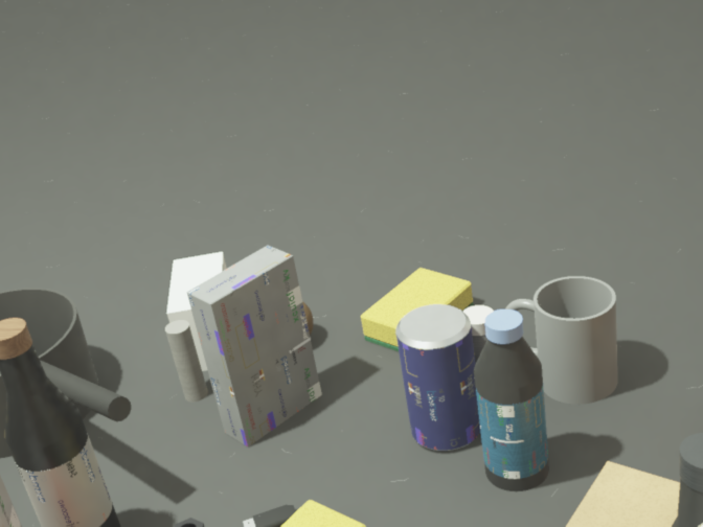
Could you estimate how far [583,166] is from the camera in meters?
1.383

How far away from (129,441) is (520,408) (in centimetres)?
40.6

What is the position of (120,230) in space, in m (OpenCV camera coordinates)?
(-0.317, -0.045, 1.426)

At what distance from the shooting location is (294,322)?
38.61 inches

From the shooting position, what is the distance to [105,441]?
1.026 meters

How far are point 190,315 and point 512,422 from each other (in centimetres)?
38.3

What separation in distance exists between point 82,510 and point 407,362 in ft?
0.974

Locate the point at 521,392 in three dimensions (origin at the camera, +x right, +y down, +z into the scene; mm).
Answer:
(136, 104, 827)

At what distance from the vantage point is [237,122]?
170.6 centimetres

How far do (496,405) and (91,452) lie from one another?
1.093 feet

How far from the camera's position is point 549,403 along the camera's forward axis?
973 mm

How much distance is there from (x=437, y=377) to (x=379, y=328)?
0.200 metres

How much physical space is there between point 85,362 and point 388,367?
31.2 centimetres

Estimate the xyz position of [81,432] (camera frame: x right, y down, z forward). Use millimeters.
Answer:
(-217, 136, 832)

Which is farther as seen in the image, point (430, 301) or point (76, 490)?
point (430, 301)

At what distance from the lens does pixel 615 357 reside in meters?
0.961

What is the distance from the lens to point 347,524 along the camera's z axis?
2.760ft

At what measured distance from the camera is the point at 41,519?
0.853 metres

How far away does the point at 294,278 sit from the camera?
964mm
